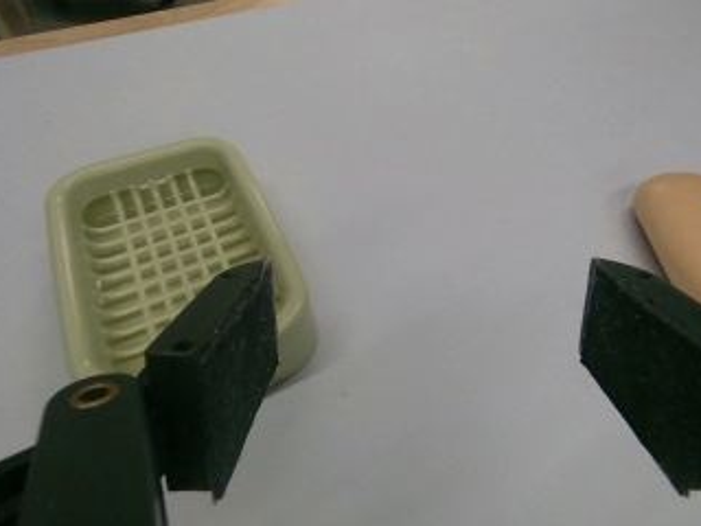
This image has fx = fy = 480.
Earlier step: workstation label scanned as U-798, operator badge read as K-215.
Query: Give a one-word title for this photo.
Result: Gripper
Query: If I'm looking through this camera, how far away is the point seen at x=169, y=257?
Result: approx. 21.1 centimeters
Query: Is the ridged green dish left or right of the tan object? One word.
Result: Left
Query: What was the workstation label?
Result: U-798
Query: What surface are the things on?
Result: A plain, pale grey-white tabletop
